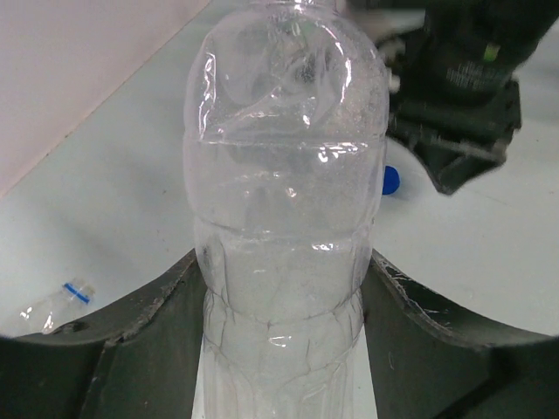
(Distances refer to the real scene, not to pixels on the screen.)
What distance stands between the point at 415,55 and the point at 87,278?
40.6 cm

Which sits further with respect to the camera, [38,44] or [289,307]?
[38,44]

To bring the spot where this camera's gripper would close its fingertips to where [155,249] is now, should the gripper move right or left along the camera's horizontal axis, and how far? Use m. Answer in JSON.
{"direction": "left", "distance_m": 0.143}

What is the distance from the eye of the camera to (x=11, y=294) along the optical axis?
1.491 ft

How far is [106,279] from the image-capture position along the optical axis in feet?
1.400

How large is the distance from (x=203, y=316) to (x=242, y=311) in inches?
1.29

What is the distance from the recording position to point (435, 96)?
236 millimetres

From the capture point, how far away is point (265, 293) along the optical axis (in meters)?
0.100

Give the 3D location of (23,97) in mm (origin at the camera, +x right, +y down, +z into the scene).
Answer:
(-372, -163, 557)

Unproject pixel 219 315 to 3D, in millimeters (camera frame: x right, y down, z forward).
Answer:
(-17, 30, 107)

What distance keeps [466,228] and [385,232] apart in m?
0.074

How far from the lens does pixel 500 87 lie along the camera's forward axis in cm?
22.8

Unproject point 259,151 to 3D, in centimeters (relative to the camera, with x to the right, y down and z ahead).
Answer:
(-0.5, -1.4, 9.1)

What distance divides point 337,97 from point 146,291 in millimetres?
69

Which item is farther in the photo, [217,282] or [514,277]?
[514,277]

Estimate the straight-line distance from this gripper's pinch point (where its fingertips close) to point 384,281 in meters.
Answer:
0.048

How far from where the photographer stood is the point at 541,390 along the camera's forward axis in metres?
0.048

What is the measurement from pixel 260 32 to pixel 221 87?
0.016 metres

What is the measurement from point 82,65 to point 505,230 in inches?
24.93

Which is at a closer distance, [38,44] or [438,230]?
[438,230]

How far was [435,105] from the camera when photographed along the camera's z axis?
0.238 m

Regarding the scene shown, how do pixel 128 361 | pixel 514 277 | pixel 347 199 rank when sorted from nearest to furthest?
pixel 128 361 → pixel 347 199 → pixel 514 277

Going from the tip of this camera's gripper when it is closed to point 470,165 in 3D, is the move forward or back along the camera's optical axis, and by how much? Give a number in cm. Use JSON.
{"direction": "forward", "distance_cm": 12.7}

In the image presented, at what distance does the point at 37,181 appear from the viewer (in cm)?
56.4

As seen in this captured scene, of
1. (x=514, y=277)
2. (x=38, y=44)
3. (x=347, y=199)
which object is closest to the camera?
(x=347, y=199)

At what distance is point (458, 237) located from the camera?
33.9cm

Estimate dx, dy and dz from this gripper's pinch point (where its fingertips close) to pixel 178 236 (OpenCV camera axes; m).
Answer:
(-0.118, 0.013, 0.282)
